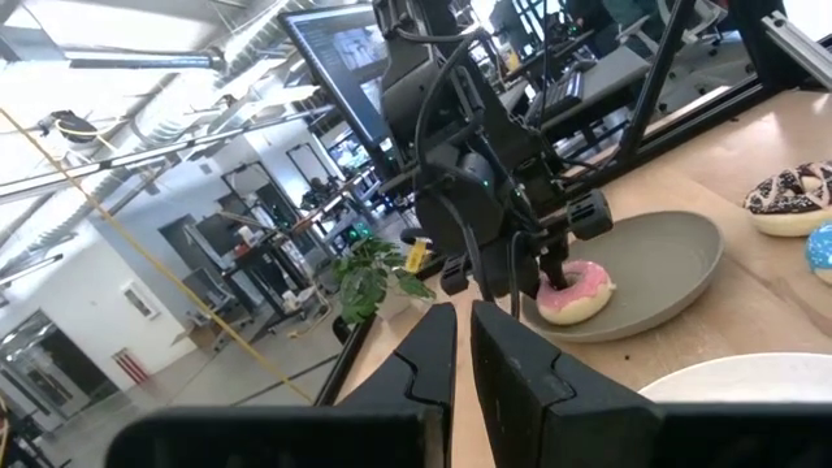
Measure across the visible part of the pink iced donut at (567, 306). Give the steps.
True size ≈ 7.5 cm
Edges: (538, 308), (609, 276)
Apparent size = sqrt((609 - 538)^2 + (308 - 276)^2) = 78 px
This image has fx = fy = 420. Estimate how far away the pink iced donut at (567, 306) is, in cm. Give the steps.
Depth = focal length * true size / apparent size = 420 * 7.5 / 78 = 40.4 cm
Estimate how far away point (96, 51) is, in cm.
289.2
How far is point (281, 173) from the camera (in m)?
4.463
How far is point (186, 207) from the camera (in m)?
4.341
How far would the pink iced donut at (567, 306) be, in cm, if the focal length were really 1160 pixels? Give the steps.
Depth = focal length * true size / apparent size = 1160 * 7.5 / 78 = 111.5 cm
